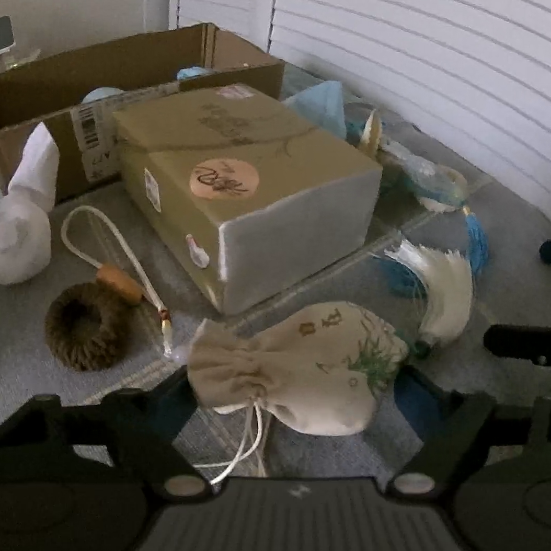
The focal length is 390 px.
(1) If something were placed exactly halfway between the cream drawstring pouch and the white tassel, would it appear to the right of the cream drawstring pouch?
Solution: Yes
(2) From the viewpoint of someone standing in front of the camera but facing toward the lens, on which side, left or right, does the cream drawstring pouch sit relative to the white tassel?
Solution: Right
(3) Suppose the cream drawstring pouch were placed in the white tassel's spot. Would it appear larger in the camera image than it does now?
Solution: No
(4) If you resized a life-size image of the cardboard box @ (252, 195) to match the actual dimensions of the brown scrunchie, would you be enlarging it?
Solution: No
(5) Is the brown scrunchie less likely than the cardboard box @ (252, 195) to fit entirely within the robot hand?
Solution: No
